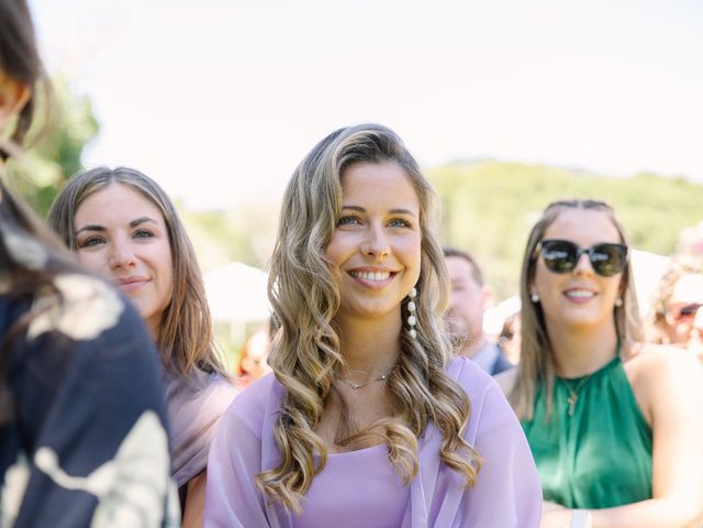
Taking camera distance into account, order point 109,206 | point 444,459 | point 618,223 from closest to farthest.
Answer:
point 444,459 < point 109,206 < point 618,223

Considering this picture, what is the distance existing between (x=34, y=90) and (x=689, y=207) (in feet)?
176

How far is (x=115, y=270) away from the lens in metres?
3.25

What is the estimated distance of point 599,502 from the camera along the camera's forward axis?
373 centimetres

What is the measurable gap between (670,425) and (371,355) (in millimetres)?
1541

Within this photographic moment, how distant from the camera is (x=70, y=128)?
2016 cm

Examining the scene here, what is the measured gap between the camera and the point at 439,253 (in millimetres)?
3080

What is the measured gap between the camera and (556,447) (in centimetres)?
398

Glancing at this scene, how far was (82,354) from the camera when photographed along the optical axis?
1.17m

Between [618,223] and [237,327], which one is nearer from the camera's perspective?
[618,223]

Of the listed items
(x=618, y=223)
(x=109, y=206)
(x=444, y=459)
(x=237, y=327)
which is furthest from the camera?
(x=237, y=327)

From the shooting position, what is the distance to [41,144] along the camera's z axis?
142 cm

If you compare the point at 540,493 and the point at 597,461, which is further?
the point at 597,461

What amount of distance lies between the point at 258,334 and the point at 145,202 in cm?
489

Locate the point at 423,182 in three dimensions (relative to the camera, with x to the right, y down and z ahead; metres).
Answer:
(0.24, -0.28, 3.01)

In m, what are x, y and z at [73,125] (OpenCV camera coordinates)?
(-6.33, -3.13, 20.27)

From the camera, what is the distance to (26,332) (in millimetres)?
1157

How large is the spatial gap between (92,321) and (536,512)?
1852 millimetres

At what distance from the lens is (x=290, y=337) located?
9.77ft

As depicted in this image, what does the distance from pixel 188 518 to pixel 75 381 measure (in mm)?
2063

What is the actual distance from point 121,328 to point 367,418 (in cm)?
168

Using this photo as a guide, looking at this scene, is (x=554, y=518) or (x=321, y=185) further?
(x=554, y=518)

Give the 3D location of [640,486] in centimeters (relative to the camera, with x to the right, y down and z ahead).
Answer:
(121, 93, 372)
